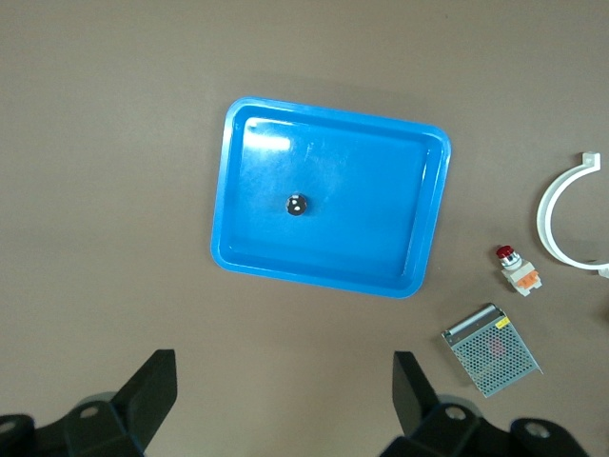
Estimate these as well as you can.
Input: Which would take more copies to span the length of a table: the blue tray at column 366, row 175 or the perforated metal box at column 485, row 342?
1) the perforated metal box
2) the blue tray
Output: 1
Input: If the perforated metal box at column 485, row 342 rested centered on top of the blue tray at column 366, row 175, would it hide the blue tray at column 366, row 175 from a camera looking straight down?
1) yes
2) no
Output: 2
